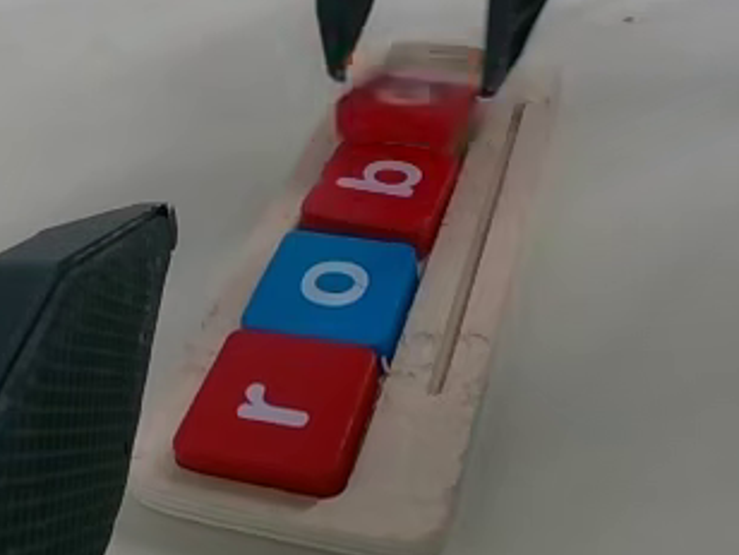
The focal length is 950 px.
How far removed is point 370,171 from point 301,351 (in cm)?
5.7

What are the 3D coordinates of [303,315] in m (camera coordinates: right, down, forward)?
(-0.012, 0.007, 0.179)

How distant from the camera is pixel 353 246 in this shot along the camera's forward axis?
0.634 ft

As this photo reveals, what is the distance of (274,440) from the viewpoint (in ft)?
0.519

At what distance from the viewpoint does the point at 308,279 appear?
0.186m

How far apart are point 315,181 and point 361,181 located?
16 millimetres

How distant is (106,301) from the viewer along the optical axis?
0.083 m

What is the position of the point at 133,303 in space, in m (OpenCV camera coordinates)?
(-0.023, 0.002, 0.094)

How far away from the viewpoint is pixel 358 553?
0.498ft

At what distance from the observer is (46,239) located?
8.7 cm

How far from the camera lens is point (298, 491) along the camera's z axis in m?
0.155

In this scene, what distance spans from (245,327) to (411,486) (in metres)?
0.044

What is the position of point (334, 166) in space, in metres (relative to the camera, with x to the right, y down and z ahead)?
(-0.008, -0.025, 0.215)

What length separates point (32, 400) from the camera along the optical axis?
6.8 centimetres

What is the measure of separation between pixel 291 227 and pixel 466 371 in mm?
56

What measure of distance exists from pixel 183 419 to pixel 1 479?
100 mm

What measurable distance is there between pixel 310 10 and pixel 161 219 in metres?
0.178

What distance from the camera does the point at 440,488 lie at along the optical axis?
0.509 ft
